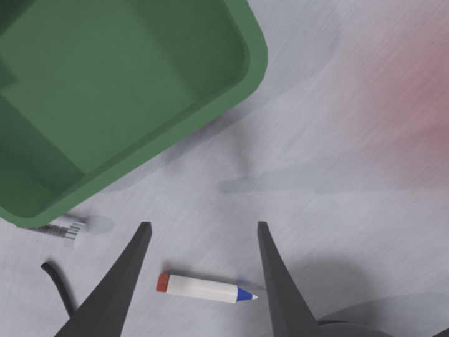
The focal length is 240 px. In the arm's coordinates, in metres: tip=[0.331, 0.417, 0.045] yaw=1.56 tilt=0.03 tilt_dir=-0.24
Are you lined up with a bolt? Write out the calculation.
Bolt: pixel (68, 234)
Going straight down, the gripper lands at: (207, 195)
Error right in the image ≈ -0.100 m
Error up in the image ≈ -0.024 m
Image right, in the arm's axes = (cos(yaw), sin(yaw)) = (cos(1.56), sin(1.56)) = (0.011, 1.000)
Image up, in the arm's axes = (-sin(yaw), cos(yaw)) = (-1.000, 0.011)
Move = error right × image right + error up × image up = -0.100 × (0.011, 1.000) + (-0.024) × (-1.000, 0.011) = (0.023, -0.100) m
Goal = tip + move = (0.331, 0.417) + (0.023, -0.100) = (0.354, 0.317) m
Length of the move = √(0.023² + (-0.100)²) = 0.103 m
Lined up (within 0.02 m)? 0.103 ≥ 0.02, so no
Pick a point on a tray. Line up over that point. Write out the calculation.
Tray: pixel (111, 90)
Going straight down, the gripper lands at: (207, 195)
Error right in the image ≈ -0.054 m
Error up in the image ≈ 0.074 m
Image right, in the arm's axes = (cos(yaw), sin(yaw)) = (cos(1.56), sin(1.56)) = (0.011, 1.000)
Image up, in the arm's axes = (-sin(yaw), cos(yaw)) = (-1.000, 0.011)
Move = error right × image right + error up × image up = -0.054 × (0.011, 1.000) + 0.074 × (-1.000, 0.011) = (-0.075, -0.053) m
Goal = tip + move = (0.331, 0.417) + (-0.075, -0.053) = (0.256, 0.364) m
Length of the move = √((-0.075)² + (-0.053)²) = 0.092 m
Lined up to begin with (within 0.02 m)? 0.092 ≥ 0.02, so no
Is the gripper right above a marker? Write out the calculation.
Marker: pixel (201, 289)
Going straight down, the gripper lands at: (207, 195)
Error right in the image ≈ -0.007 m
Error up in the image ≈ -0.091 m
Image right, in the arm's axes = (cos(yaw), sin(yaw)) = (cos(1.56), sin(1.56)) = (0.011, 1.000)
Image up, in the arm's axes = (-sin(yaw), cos(yaw)) = (-1.000, 0.011)
Move = error right × image right + error up × image up = -0.007 × (0.011, 1.000) + (-0.091) × (-1.000, 0.011) = (0.091, -0.008) m
Goal = tip + move = (0.331, 0.417) + (0.091, -0.008) = (0.422, 0.409) m
Length of the move = √(0.091² + (-0.008)²) = 0.091 m
Lined up (within 0.02 m)? 0.091 ≥ 0.02, so no
